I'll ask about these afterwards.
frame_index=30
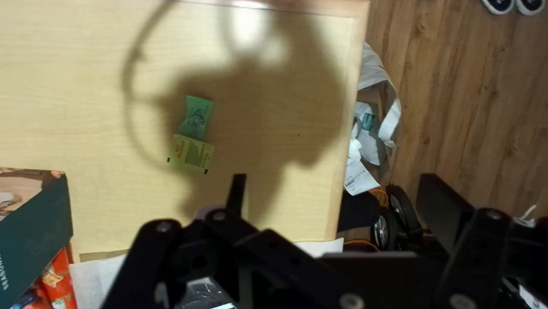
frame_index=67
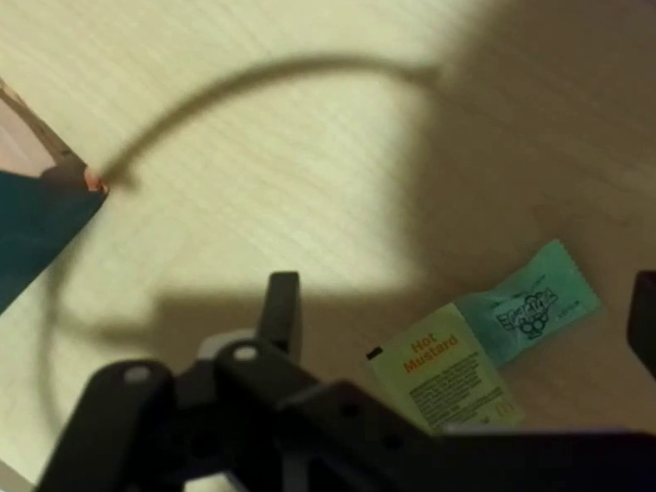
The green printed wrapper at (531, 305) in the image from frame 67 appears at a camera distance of 27.0 centimetres.
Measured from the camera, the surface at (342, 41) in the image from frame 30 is 43.4 centimetres away.
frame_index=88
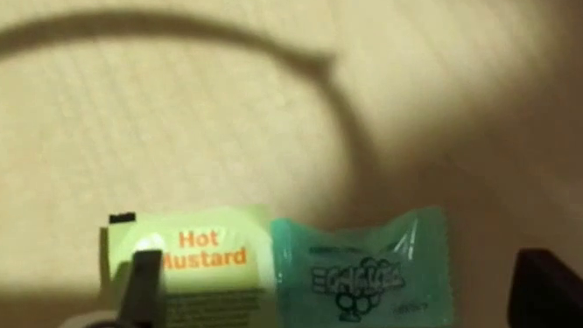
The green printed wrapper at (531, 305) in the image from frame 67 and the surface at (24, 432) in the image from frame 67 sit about 25.4 centimetres from each other.
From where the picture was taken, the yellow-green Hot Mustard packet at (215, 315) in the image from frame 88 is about 17.4 centimetres away.
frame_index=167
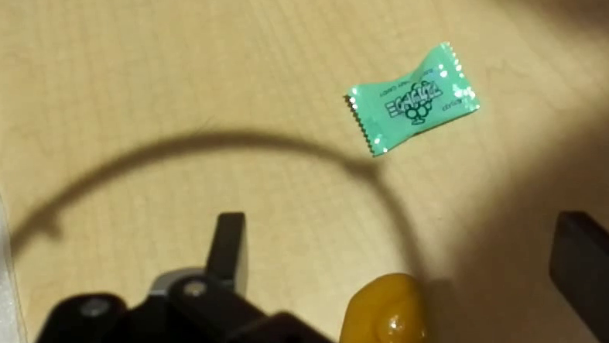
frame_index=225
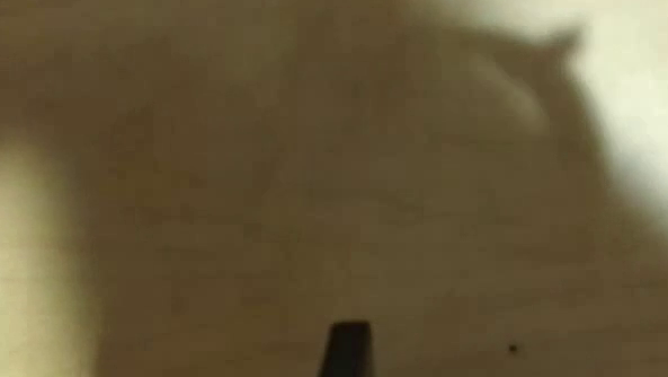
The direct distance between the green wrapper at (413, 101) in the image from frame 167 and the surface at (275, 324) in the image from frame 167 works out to 19.6 centimetres.
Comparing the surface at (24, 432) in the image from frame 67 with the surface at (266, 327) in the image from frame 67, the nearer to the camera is the surface at (266, 327) in the image from frame 67.
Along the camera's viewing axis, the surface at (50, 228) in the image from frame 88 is 19.3 centimetres out.
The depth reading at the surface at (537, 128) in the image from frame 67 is 28.4 centimetres.
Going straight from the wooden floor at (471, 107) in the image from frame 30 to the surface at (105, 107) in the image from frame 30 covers 137.3 centimetres.
